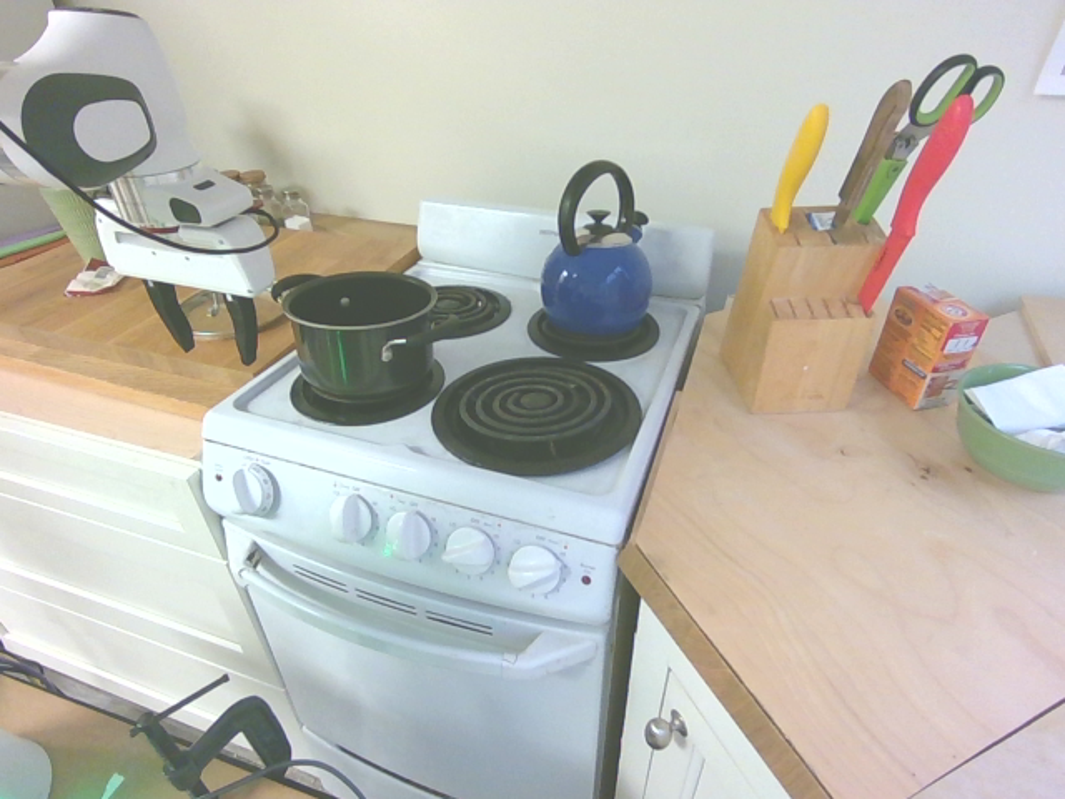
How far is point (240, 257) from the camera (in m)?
0.631
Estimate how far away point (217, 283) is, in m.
0.666
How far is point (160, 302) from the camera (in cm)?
72.4
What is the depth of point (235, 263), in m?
0.636
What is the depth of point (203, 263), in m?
0.657
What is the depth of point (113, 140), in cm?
52.9
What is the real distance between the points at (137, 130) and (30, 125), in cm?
7.9
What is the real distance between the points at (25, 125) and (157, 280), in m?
0.238
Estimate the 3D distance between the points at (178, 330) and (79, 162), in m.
0.261
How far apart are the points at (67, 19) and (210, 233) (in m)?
0.190
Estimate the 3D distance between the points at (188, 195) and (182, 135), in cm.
6.2
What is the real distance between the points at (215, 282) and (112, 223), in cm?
12.5
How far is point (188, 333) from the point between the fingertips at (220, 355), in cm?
4.5
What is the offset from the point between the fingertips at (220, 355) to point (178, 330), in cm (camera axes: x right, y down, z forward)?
-4.1, -2.8, -1.3
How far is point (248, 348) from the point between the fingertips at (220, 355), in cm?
5.5
